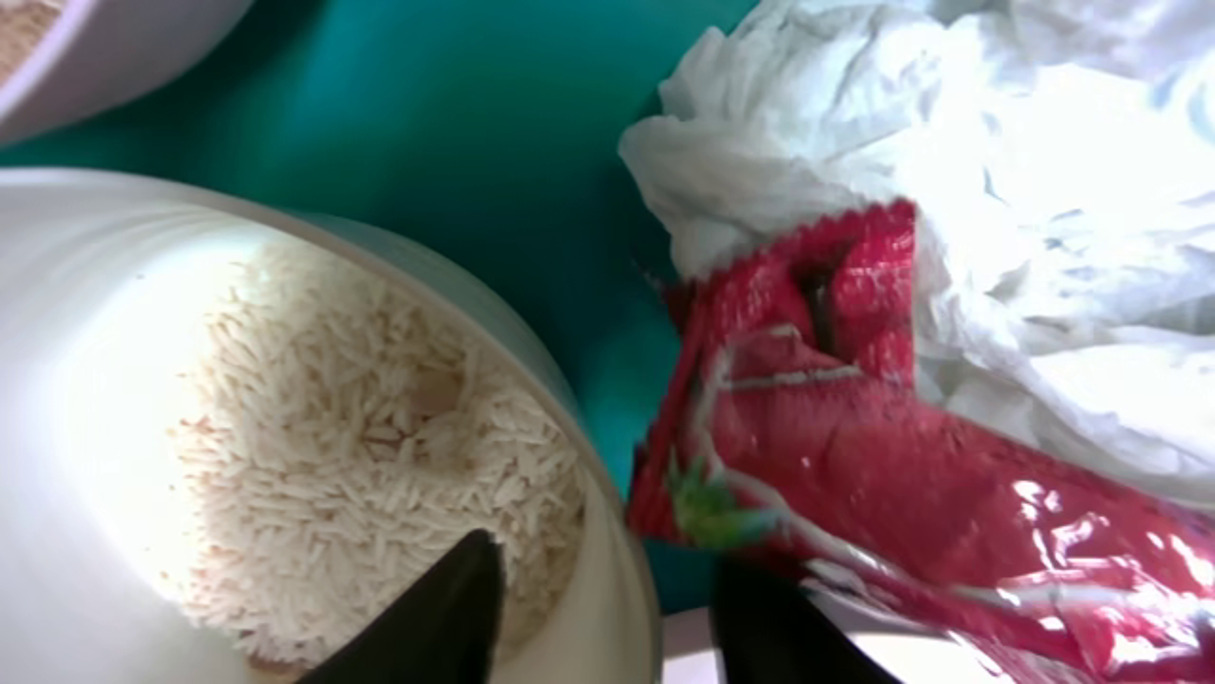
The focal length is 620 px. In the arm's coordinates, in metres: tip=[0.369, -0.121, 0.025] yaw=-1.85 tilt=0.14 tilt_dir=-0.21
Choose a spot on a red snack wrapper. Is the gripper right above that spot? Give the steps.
Red snack wrapper: at (811, 472)
Going straight down, the gripper lands at: (603, 560)
Error right in the picture: about 0.022 m
Error up in the picture: about 0.030 m
Picture right, in the arm's axes = (cos(yaw), sin(yaw)) = (cos(-1.85), sin(-1.85)) = (-0.276, -0.961)
Picture up, in the arm's axes = (-sin(yaw), cos(yaw)) = (0.961, -0.276)
Move = error right * picture right + error up * picture up = 0.022 * (-0.276, -0.961) + 0.030 * (0.961, -0.276) = (0.023, -0.029) m
Target = tip + move = (0.369, -0.121) + (0.023, -0.029) = (0.392, -0.150) m
Length of the move = sqrt(0.023^2 + (-0.029)^2) = 0.037 m
Lined up (within 0.02 m)? 0.037 >= 0.02, so no
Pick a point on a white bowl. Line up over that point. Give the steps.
White bowl: at (120, 46)
Going straight down, the gripper lands at: (603, 560)
Error right in the picture: about -0.056 m
Error up in the picture: about 0.071 m
Picture right, in the arm's axes = (cos(yaw), sin(yaw)) = (cos(-1.85), sin(-1.85)) = (-0.276, -0.961)
Picture up, in the arm's axes = (-sin(yaw), cos(yaw)) = (0.961, -0.276)
Move = error right * picture right + error up * picture up = -0.056 * (-0.276, -0.961) + 0.071 * (0.961, -0.276) = (0.084, 0.034) m
Target = tip + move = (0.369, -0.121) + (0.084, 0.034) = (0.453, -0.087) m
Length of the move = sqrt(0.084^2 + 0.034^2) = 0.091 m
Lined up before moving (within 0.02 m)? 0.091 >= 0.02, so no
